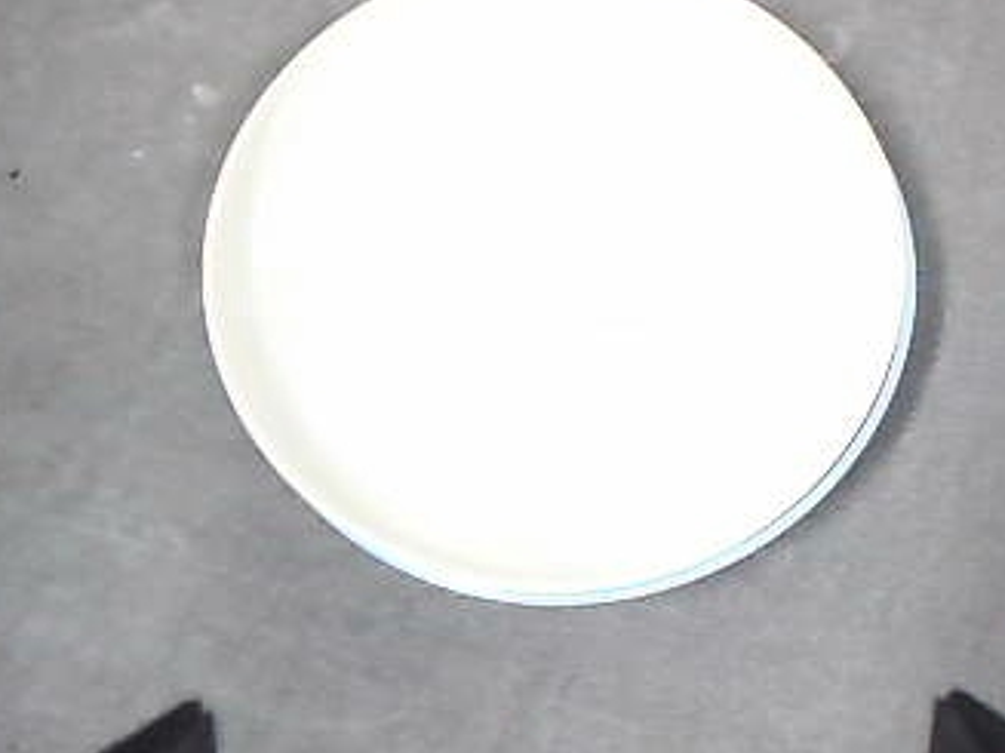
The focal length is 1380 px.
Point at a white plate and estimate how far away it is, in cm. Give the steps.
Pixel: (563, 253)
Endpoints: (248, 431), (864, 123)
Size in the image = √((864 − 248)² + (431 − 123)²) = 689 px
Actual size ≈ 20.5 cm
Distance = focal length × actual size / size in the image = 1380 × 20.5 / 689 = 41.1 cm
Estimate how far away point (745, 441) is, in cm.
39.7
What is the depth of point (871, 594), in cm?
38.3
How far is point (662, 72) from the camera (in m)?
0.447
